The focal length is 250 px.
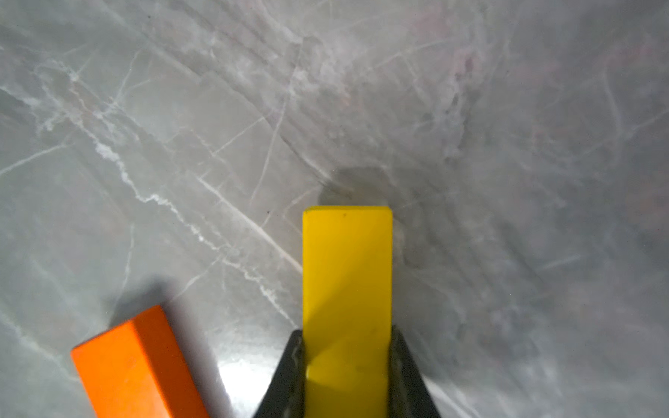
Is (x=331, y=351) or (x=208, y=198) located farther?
(x=208, y=198)

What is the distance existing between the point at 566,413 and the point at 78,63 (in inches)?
9.51

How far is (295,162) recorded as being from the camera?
0.340 ft

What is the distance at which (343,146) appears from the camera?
102 mm

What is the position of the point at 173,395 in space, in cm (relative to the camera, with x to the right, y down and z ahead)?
(-6.3, 6.8, 10.1)

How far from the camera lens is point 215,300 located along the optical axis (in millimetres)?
109

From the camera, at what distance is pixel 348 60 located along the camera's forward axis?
10.1cm

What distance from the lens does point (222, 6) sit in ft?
0.342

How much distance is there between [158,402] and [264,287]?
0.054 meters

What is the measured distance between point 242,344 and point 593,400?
0.139m

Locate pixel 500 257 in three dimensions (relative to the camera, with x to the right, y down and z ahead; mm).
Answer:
(64, 18, 98)

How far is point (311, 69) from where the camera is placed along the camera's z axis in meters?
0.102

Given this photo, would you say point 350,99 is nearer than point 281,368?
No

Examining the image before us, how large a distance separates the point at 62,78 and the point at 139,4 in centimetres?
4.6

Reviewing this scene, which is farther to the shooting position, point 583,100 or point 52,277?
point 52,277

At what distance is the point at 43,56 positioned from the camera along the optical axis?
111mm

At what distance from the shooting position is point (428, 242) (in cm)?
10.0

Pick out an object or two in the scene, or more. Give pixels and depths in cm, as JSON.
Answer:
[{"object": "orange block", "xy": [139, 372], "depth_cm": 9.8}, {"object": "yellow block", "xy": [347, 263], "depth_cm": 8.2}]
